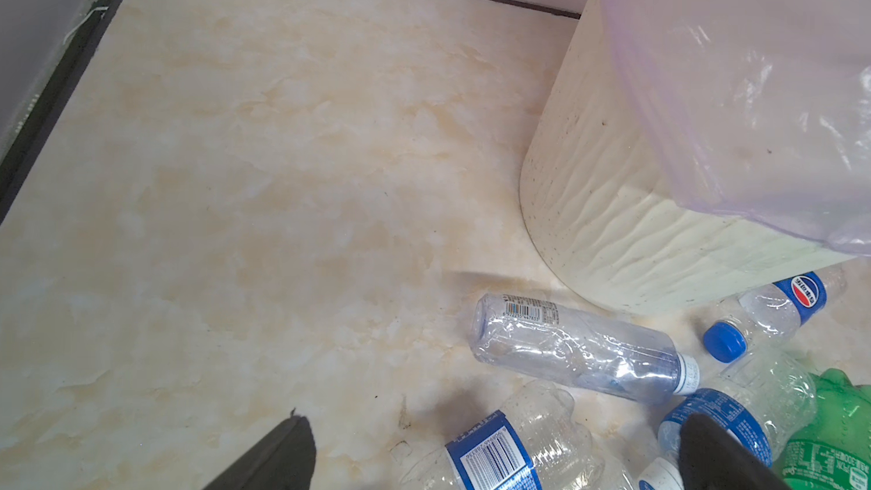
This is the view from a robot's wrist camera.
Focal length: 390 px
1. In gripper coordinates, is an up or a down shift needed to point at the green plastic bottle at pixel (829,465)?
In the gripper's frame, pointing straight at the green plastic bottle at pixel (829,465) requires the gripper to move down.
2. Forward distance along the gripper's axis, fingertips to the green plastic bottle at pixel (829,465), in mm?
The green plastic bottle at pixel (829,465) is 124 mm ahead.
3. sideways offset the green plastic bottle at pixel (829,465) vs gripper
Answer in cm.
26.1 cm right.
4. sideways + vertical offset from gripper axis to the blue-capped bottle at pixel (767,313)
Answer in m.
In gripper coordinates, pointing the fingers straight at the blue-capped bottle at pixel (767,313) calls for a shift of 0.253 m right and 0.143 m down.
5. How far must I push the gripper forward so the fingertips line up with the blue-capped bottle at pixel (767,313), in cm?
21.6 cm forward.
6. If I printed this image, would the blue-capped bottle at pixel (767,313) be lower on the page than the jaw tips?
No.
